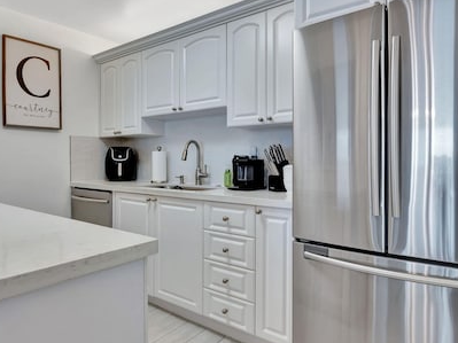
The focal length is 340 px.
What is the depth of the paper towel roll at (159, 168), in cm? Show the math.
Edge pixels: (159, 150), (159, 183)
Real size ≈ 31.0 cm
Apparent size = 183 - 150 = 33 px
Distance from the camera = focal length * real size / apparent size = 340 * 31.0 / 33 = 319.4 cm
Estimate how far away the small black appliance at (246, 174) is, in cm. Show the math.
Edge pixels: (248, 155), (248, 190)
Real size ≈ 25.6 cm
Apparent size = 190 - 155 = 35 px
Distance from the camera = focal length * real size / apparent size = 340 * 25.6 / 35 = 248.7 cm
